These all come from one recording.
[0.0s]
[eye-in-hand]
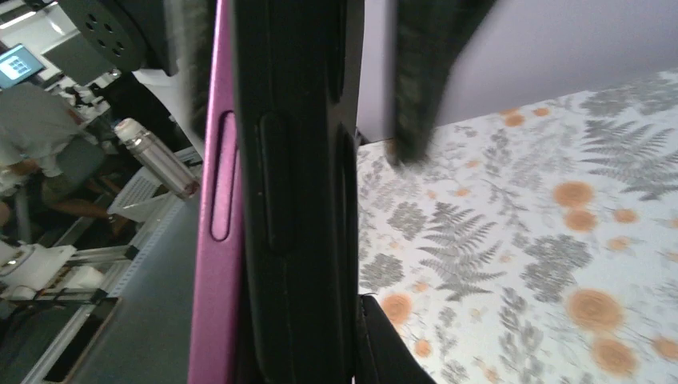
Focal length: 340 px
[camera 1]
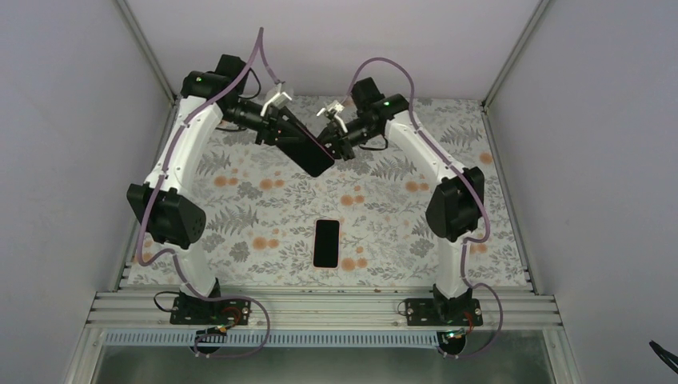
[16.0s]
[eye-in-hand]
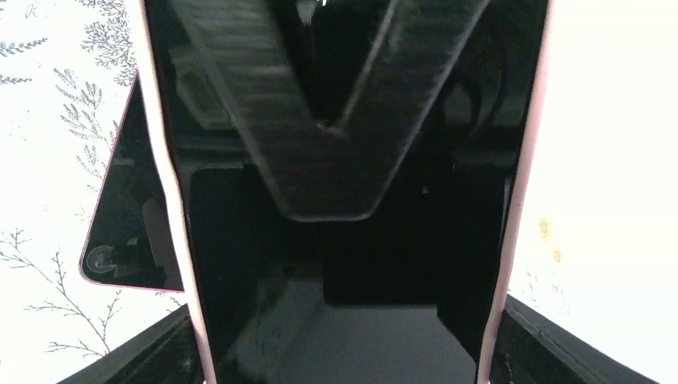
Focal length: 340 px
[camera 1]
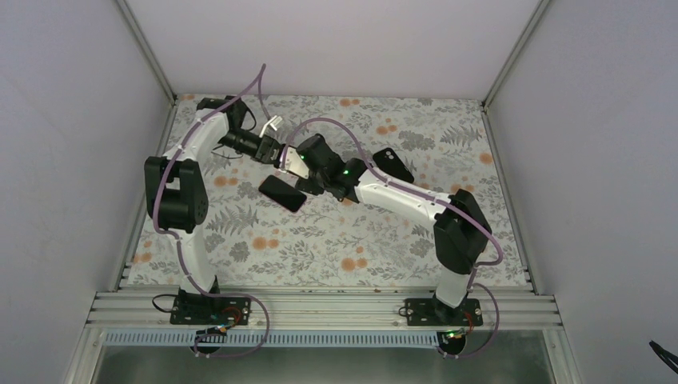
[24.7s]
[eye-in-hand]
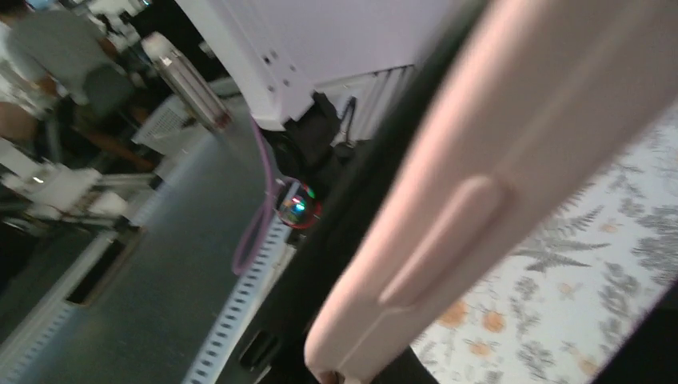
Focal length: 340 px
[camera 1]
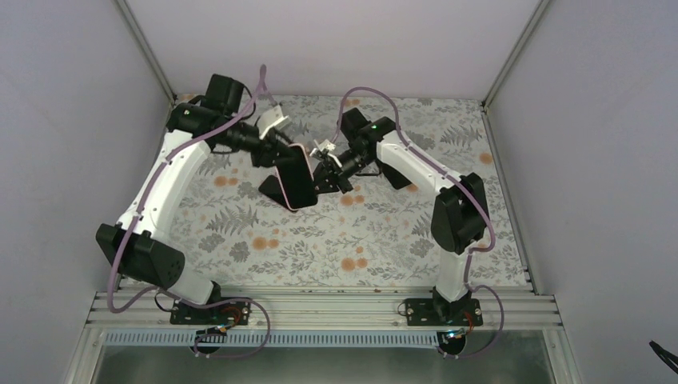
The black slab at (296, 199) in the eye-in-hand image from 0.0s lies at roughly 5.8 cm from the camera.
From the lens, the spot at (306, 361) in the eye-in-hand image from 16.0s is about 8.8 cm away.
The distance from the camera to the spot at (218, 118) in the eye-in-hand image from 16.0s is 6.6 cm.
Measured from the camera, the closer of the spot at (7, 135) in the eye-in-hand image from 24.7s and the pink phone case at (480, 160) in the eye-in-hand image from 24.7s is the pink phone case at (480, 160) in the eye-in-hand image from 24.7s.
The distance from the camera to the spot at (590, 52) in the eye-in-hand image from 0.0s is 52.0 cm.
